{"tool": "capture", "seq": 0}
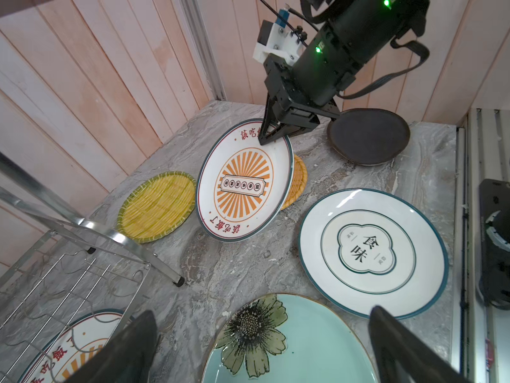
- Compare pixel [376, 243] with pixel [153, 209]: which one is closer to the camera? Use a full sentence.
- Measured from the camera, the closer of pixel [376, 243] and pixel [153, 209] is pixel [376, 243].
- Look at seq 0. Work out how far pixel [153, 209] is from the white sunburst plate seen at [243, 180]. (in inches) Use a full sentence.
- Measured in 3D, the distance from pixel [153, 209] to the white sunburst plate seen at [243, 180] is 10.0 inches.
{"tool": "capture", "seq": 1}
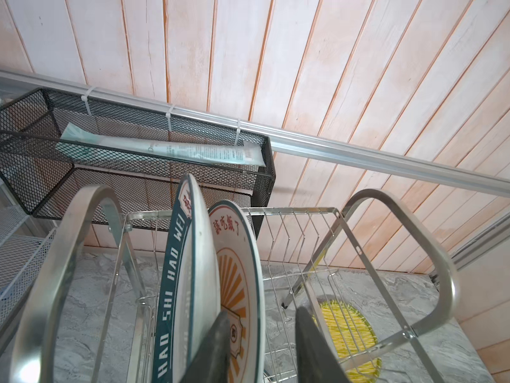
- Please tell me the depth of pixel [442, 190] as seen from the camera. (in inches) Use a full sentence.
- From where the picture was taken, pixel [442, 190] is about 20.5 inches away.
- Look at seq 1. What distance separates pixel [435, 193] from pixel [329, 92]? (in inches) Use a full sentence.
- The straight-line distance between pixel [435, 193] and pixel [329, 92] is 15.6 inches.
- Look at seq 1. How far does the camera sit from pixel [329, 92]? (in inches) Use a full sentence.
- The distance from the camera to pixel [329, 92] is 14.6 inches.
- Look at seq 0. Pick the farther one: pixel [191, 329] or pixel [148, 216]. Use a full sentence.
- Ranking pixel [191, 329] and pixel [148, 216] by depth, the farther comes out as pixel [148, 216].
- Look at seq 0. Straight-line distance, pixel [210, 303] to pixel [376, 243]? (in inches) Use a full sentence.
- Pixel [210, 303] and pixel [376, 243] sit about 10.6 inches from each other.
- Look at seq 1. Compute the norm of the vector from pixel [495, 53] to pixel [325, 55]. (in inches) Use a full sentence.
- The distance of pixel [495, 53] from pixel [325, 55] is about 11.1 inches.
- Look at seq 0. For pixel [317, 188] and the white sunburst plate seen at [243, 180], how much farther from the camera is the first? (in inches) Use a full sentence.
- The difference in camera distance, pixel [317, 188] minus the white sunburst plate seen at [243, 180], is 3.8 inches.
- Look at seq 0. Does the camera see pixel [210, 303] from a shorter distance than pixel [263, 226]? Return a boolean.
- False
